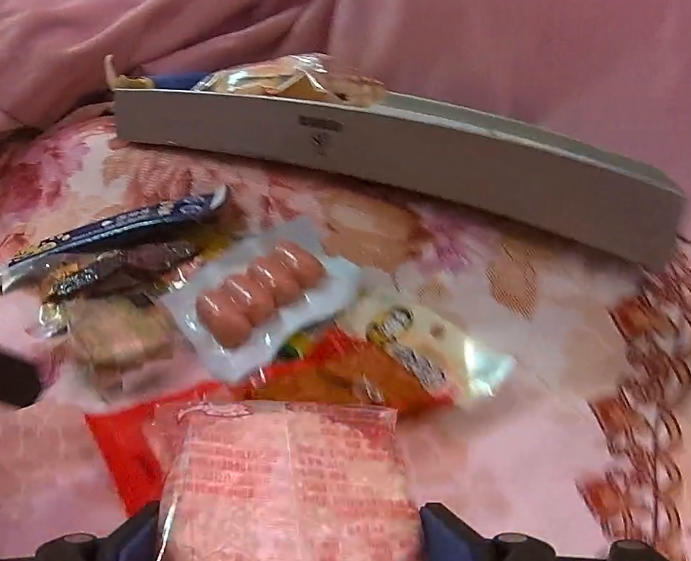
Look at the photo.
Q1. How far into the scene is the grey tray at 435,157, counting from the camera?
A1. Around 25.0 centimetres.

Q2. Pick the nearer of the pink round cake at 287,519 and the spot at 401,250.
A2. It's the pink round cake at 287,519.

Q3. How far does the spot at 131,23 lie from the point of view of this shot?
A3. About 41.1 centimetres from the camera.

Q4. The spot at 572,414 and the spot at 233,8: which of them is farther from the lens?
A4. It would be the spot at 233,8.

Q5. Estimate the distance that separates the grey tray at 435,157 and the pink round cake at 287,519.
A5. Straight line: 18.8 centimetres.

